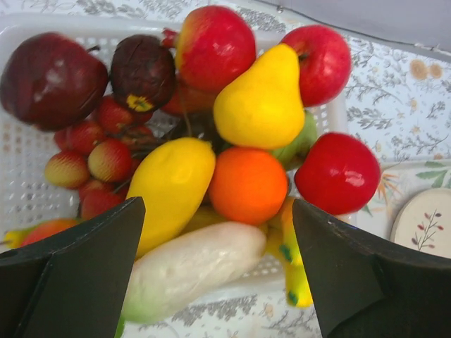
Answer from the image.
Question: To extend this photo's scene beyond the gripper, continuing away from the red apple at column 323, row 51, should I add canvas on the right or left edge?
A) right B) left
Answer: B

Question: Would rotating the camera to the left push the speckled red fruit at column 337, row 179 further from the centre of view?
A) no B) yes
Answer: B

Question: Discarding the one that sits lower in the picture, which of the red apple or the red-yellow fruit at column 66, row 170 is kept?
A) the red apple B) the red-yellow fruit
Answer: A

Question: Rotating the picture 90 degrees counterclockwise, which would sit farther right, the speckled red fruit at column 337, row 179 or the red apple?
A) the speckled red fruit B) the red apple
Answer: A

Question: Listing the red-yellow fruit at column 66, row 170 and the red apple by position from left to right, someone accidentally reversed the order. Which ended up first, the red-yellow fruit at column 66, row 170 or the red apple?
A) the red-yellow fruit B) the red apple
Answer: B

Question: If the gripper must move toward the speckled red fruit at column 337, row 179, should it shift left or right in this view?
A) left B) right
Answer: B

